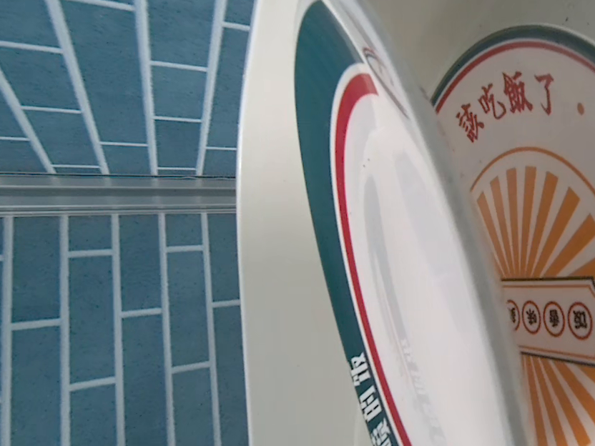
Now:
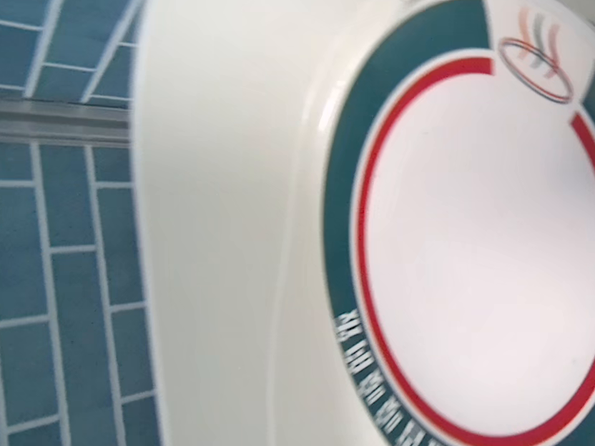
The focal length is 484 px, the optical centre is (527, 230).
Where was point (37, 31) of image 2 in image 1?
[199, 122]
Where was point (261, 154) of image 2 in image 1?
hidden
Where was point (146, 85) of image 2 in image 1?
[243, 174]
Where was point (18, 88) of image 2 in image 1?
[191, 169]
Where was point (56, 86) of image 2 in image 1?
[217, 164]
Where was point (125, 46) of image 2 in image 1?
hidden
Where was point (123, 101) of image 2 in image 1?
hidden
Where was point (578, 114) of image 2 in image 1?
moved
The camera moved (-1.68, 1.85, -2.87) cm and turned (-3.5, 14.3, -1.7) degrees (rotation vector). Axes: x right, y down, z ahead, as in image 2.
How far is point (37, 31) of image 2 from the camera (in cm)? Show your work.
Same point in image 1: (199, 122)
Lens distortion: small, but non-square pixels can throw off triangulation
Depth by eye ≈ 38.5 cm
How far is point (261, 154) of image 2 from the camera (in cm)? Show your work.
Same point in image 1: hidden, so can't triangulate
Depth by eye ≈ 25.3 cm
